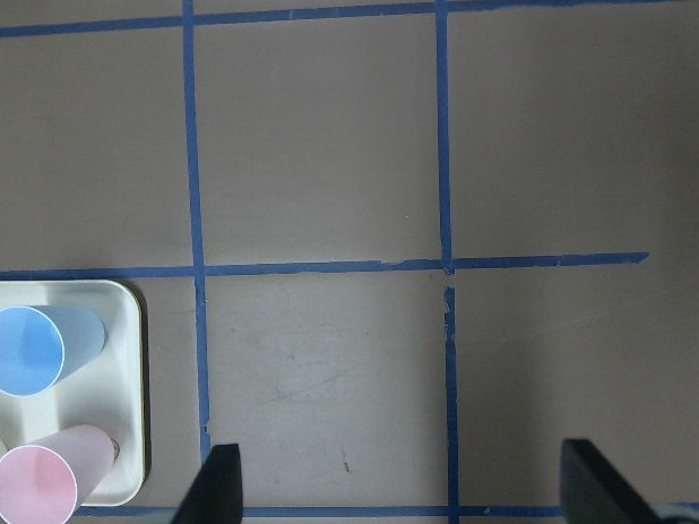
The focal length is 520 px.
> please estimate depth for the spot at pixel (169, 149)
0.504m.
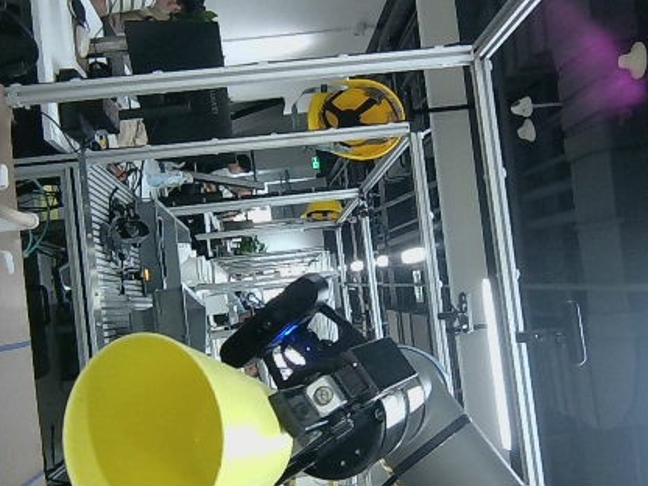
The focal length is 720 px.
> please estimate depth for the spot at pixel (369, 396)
0.356m.
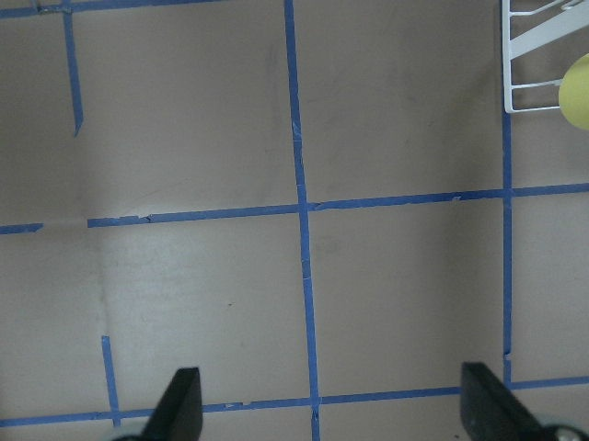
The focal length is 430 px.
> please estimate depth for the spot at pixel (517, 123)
0.483m.
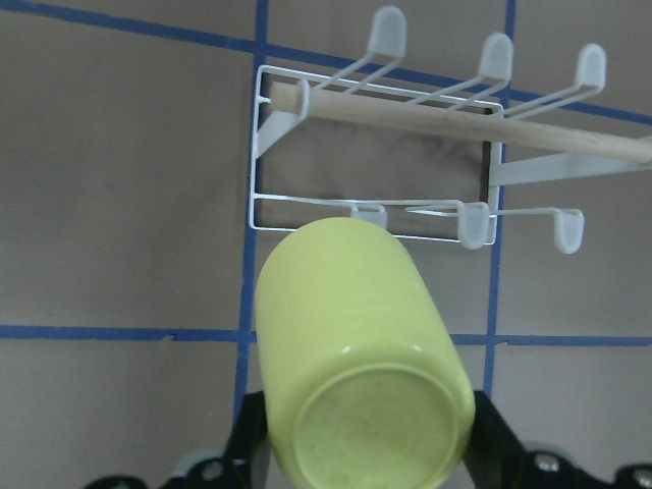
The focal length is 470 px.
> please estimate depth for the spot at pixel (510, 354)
0.466m.
